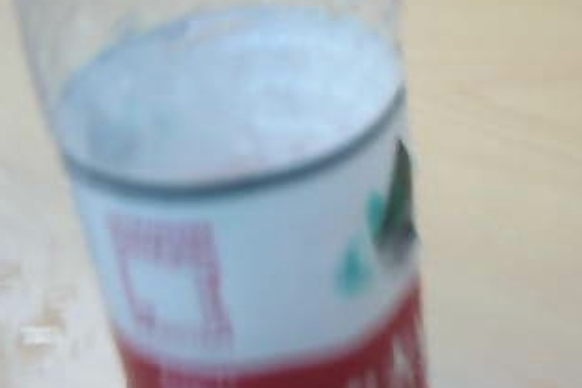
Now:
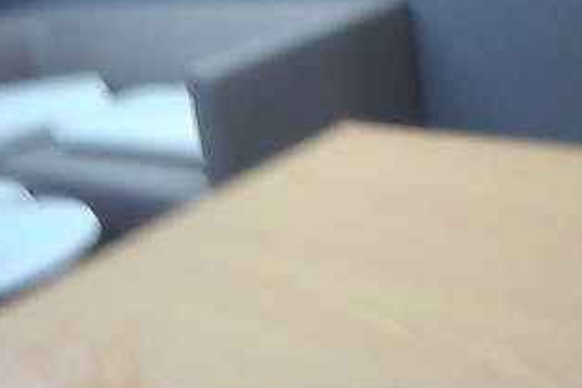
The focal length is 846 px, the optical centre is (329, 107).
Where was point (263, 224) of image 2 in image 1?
out of view
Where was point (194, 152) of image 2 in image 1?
out of view
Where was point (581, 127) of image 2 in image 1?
out of view
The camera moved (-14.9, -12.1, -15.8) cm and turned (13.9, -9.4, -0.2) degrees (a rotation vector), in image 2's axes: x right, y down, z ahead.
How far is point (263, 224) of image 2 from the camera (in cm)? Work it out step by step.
Match in image 1: out of view, so can't triangulate
Depth ≈ 96.6 cm
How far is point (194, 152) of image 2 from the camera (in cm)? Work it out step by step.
Match in image 1: out of view, so can't triangulate
Depth ≈ 205.6 cm
